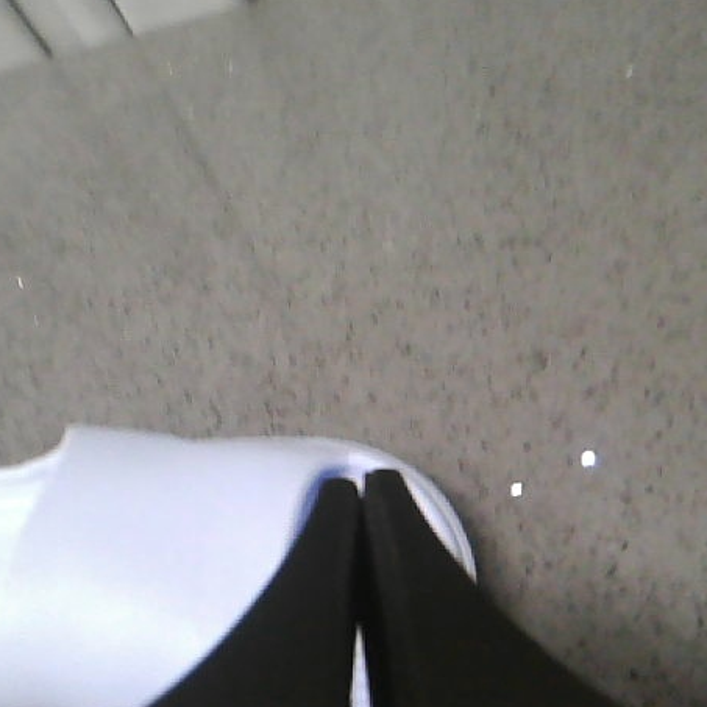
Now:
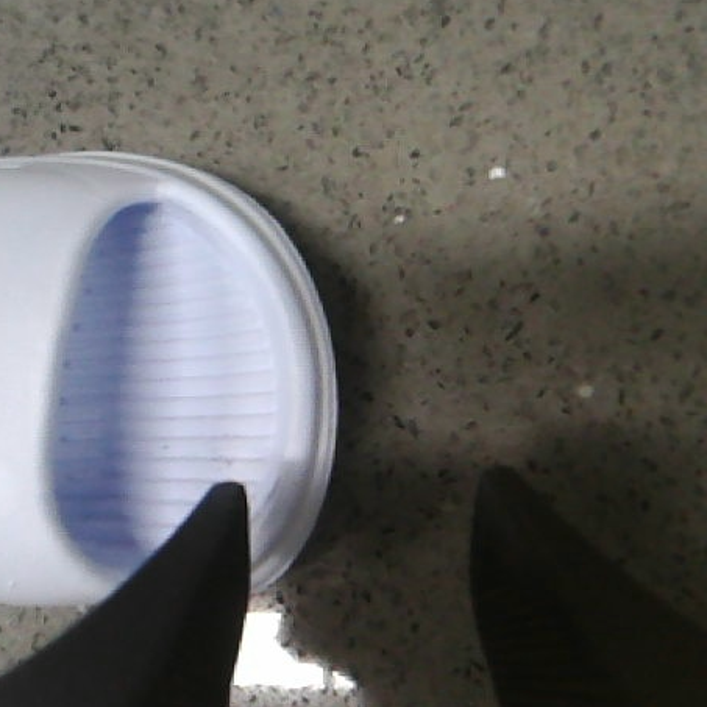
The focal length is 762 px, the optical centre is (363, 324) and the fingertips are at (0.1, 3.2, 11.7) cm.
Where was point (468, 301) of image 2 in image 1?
[574, 548]
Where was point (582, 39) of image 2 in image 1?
[642, 376]
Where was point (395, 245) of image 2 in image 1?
[514, 508]
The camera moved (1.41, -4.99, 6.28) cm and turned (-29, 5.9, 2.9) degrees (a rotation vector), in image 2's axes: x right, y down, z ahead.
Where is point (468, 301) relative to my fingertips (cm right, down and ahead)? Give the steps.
Same point in image 1: (574, 548)
Lens distortion: small
With the camera's turn undone = (574, 548) rotated by (29, -5.9, -2.9) degrees = (489, 144)
Disparity in y = 144 - 301 = -157 px
Pixels from centre = 144 - 324 = -180 px
Depth = (focal length · move down - pixels from centre · move ahead) / disparity = (762 · (-4.99) - (-180) · 6.28) / (-157) = (-3802.38 - (-1130.4)) / (-157) = -2671.98 / (-157) = 17.0 cm
Right of the camera = (x - centre x) · depth / focal length = (468 - 363) · 17.0 / 762 = 2.3 cm
Down from the camera = (y - centre y) · depth / focal length = (301 - 324) · 17.0 / 762 = -0.5 cm
From the fingertips = (right, down, depth) - fingertips = (2.3, -0.5, 17.0) - (0.1, 3.2, 11.7) = (2.2, -3.7, 5.3) cm
Would closing now pinch that exact spot? no
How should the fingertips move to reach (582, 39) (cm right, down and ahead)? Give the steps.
Same point in image 1: (642, 376)
Lens distortion: small
With the camera's turn undone = (642, 376) rotated by (29, -5.9, -2.9) degrees = (571, -42)
Disparity in y = -42 - 39 = -81 px
Pixels from centre = -42 - 324 = -366 px
Depth = (focal length · move down - pixels from centre · move ahead) / disparity = (762 · (-4.99) - (-366) · 6.28) / (-81) = (-3802.38 - (-2298.48)) / (-81) = -1503.9 / (-81) = 18.6 cm
Right of the camera = (x - centre x) · depth / focal length = (582 - 363) · 18.6 / 762 = 5.3 cm
Down from the camera = (y - centre y) · depth / focal length = (39 - 324) · 18.6 / 762 = -7.0 cm
From the fingertips = (right, down, depth) - fingertips = (5.3, -7.0, 18.6) - (0.1, 3.2, 11.7) = (5.2, -10.2, 6.9) cm
Would closing now pinch that exact spot? no
